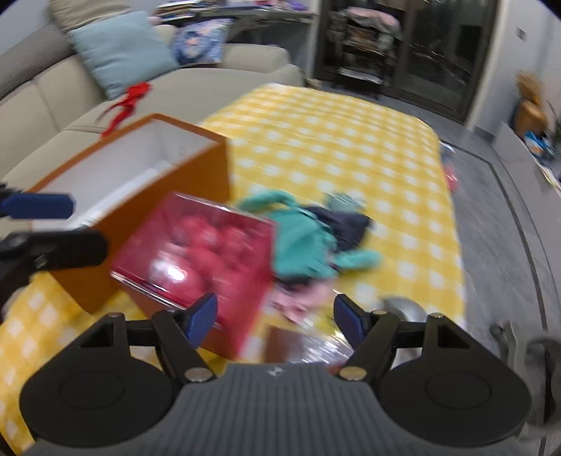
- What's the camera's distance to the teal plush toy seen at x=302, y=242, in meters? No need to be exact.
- Roughly 0.33 meters
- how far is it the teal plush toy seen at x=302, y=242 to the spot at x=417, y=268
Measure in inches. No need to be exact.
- Roughly 7 inches
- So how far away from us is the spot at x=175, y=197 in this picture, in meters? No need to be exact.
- Roughly 0.27 meters
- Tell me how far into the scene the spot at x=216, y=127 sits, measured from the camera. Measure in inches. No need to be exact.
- Roughly 24 inches
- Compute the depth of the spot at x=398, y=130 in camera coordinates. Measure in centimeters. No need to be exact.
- Roughly 67 centimeters
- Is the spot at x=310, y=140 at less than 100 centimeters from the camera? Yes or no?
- Yes
